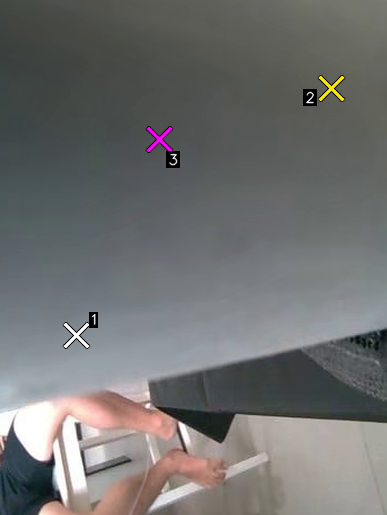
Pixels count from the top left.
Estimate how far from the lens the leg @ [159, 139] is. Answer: Looks like 4.5 cm.
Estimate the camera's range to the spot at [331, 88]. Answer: The depth is 5.3 cm.
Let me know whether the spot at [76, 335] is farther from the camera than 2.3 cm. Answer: Yes.
